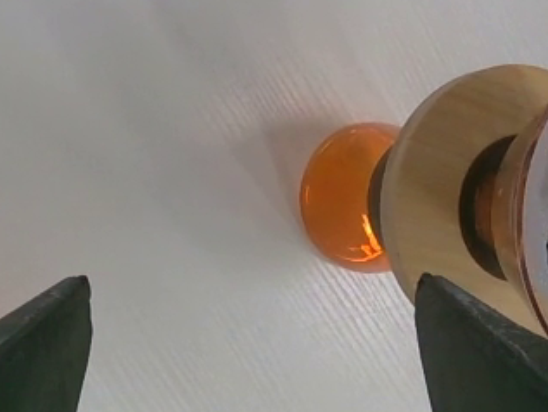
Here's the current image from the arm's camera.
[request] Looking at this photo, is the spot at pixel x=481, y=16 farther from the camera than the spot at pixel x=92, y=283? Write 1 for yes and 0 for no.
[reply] 1
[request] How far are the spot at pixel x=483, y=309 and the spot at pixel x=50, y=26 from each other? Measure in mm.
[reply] Approx. 301 mm
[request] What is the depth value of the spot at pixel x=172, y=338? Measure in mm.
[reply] Approx. 379 mm
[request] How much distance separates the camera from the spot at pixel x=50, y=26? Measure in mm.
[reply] Approx. 353 mm
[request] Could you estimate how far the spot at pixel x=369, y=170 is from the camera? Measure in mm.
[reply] Approx. 371 mm
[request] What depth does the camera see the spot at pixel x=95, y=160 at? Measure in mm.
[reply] Approx. 362 mm
